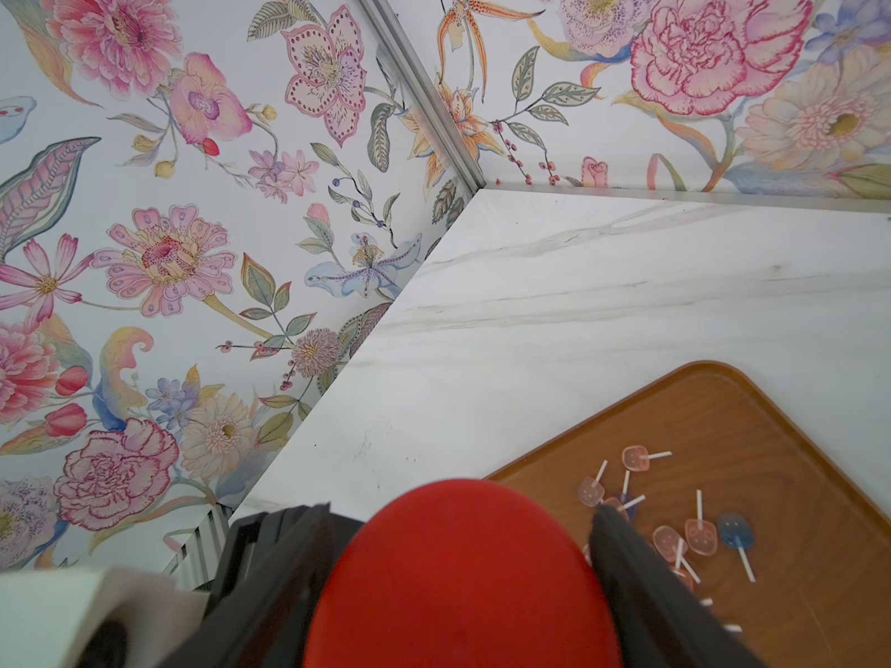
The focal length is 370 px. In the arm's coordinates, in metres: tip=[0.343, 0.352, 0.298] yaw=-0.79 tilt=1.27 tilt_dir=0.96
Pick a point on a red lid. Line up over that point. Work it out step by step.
Red lid: pixel (461, 583)
Where the gripper would land: (464, 533)
Offset right in the picture ≈ 0.005 m
Offset up in the picture ≈ -0.012 m
Picture right, in the arm's axes = (cos(yaw), sin(yaw)) = (cos(-0.79), sin(-0.79)) = (0.704, -0.710)
Picture up, in the arm's axes = (-sin(yaw), cos(yaw)) = (0.710, 0.704)
Move = offset right × picture right + offset up × picture up = 0.005 × (0.704, -0.710) + (-0.012) × (0.710, 0.704) = (-0.005, -0.012) m
Goal = tip + move = (0.343, 0.352) + (-0.005, -0.012) = (0.338, 0.340) m
Length of the move = √((-0.005)² + (-0.012)²) = 0.013 m
Lined up before the move (within 0.02 m)? 0.013 < 0.02, so yes
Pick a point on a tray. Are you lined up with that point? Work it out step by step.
Tray: pixel (808, 457)
Where the gripper would land: (464, 533)
Offset right in the picture ≈ 0.142 m
Offset up in the picture ≈ 0.096 m
Picture right, in the arm's axes = (cos(yaw), sin(yaw)) = (cos(-0.79), sin(-0.79)) = (0.704, -0.710)
Picture up, in the arm's axes = (-sin(yaw), cos(yaw)) = (0.710, 0.704)
Move = offset right × picture right + offset up × picture up = 0.142 × (0.704, -0.710) + 0.096 × (0.710, 0.704) = (0.168, -0.033) m
Goal = tip + move = (0.343, 0.352) + (0.168, -0.033) = (0.511, 0.319) m
Length of the move = √(0.168² + (-0.033)²) = 0.171 m
Lined up (within 0.02 m)? 0.171 ≥ 0.02, so no
